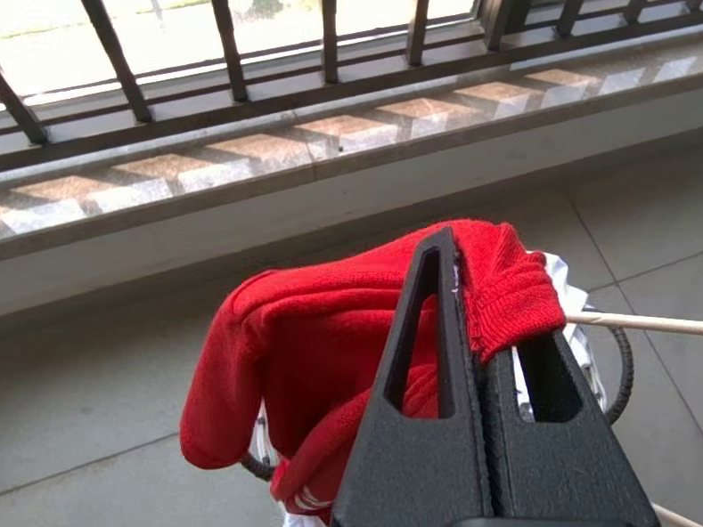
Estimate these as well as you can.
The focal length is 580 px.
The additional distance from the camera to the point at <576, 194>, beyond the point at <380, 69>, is 30.5cm.
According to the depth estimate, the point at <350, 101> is 92.9cm from the camera.
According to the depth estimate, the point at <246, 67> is 86.1cm from the camera.
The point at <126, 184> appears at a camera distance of 87.0cm.
